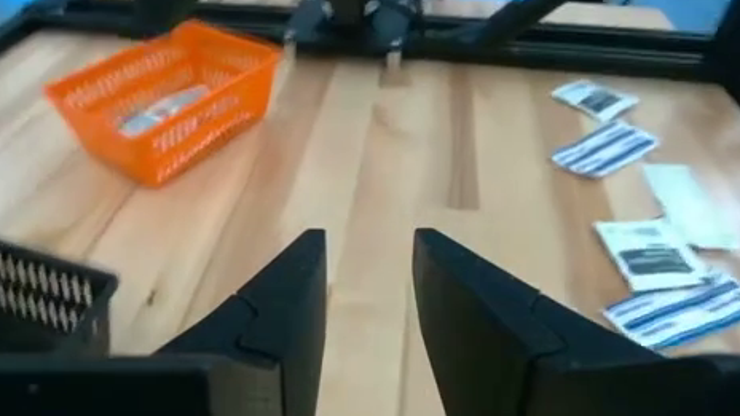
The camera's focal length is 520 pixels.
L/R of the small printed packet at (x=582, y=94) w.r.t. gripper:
right
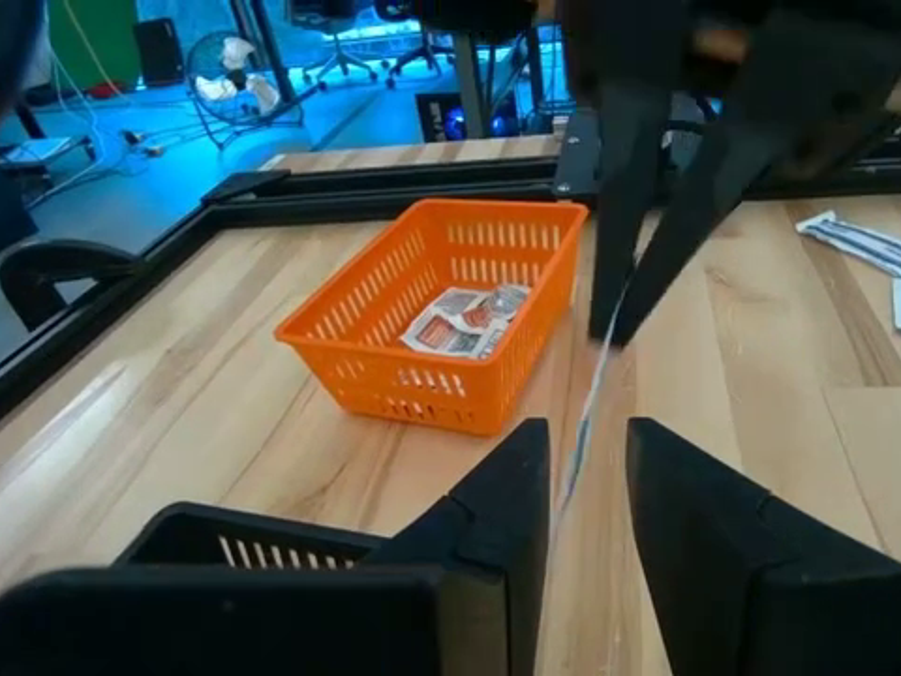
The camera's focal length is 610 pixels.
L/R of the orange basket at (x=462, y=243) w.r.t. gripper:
left
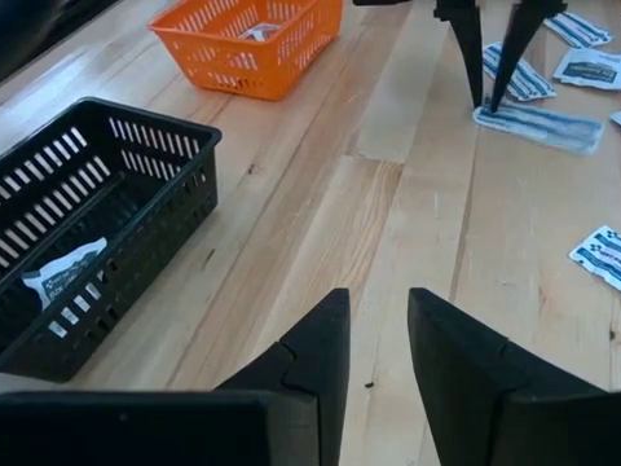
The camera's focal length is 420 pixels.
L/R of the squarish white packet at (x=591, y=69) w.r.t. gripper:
right
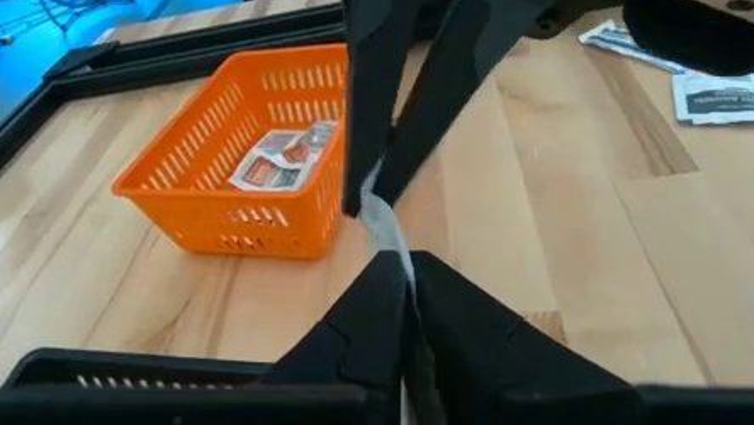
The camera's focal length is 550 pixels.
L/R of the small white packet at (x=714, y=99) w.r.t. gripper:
right
